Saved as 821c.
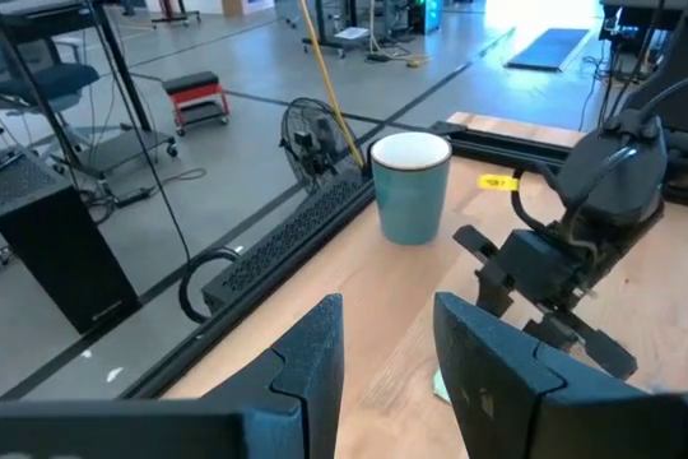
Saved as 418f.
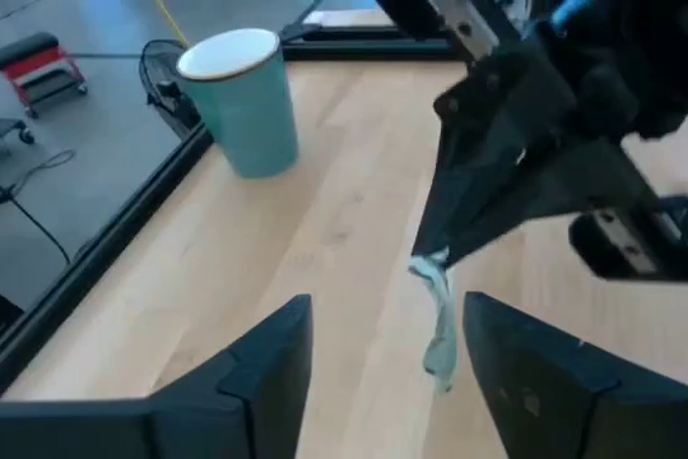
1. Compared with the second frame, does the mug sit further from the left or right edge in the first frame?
left
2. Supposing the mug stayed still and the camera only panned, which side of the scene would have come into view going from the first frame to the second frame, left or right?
right
